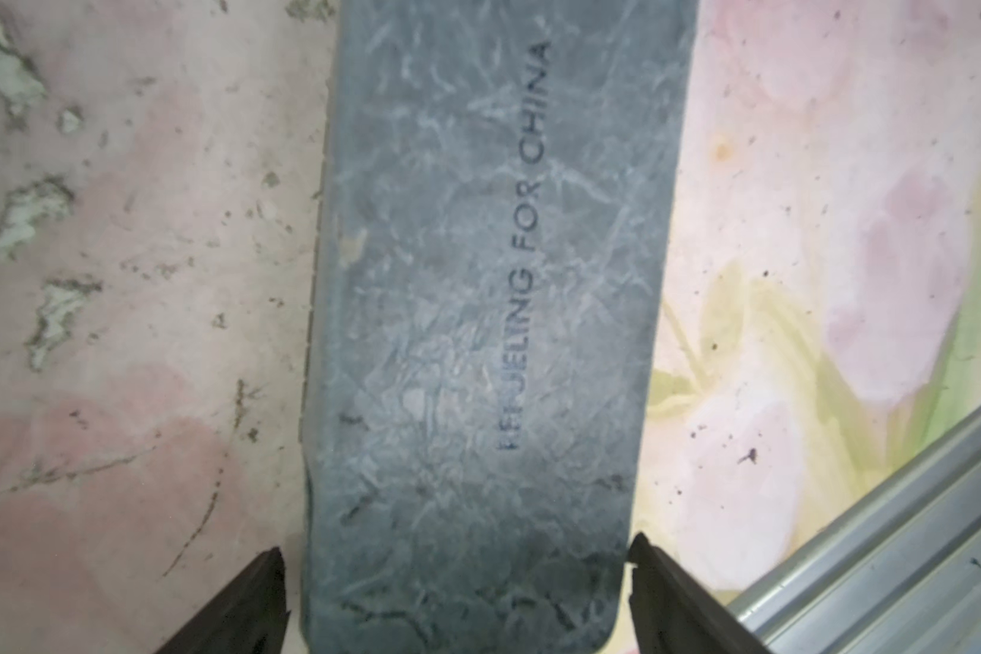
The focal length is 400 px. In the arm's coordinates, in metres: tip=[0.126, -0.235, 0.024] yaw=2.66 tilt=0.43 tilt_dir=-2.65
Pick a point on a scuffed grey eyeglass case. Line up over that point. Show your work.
Scuffed grey eyeglass case: at (505, 112)
Spot straight below the gripper: (461, 574)
Offset right in the image ≈ 0.002 m
Offset up in the image ≈ 0.090 m
Image right, in the arm's axes = (cos(yaw), sin(yaw)) = (cos(2.66), sin(2.66)) = (-0.886, 0.463)
Image up, in the arm's axes = (-sin(yaw), cos(yaw)) = (-0.463, -0.886)
Move = offset right × image right + offset up × image up = 0.002 × (-0.886, 0.463) + 0.090 × (-0.463, -0.886) = (-0.043, -0.079) m
Goal = tip + move = (0.126, -0.235) + (-0.043, -0.079) = (0.083, -0.314) m
Distance to move = √((-0.043)² + (-0.079)²) = 0.090 m
Already lined up (within 0.02 m)? 0.090 ≥ 0.02, so no
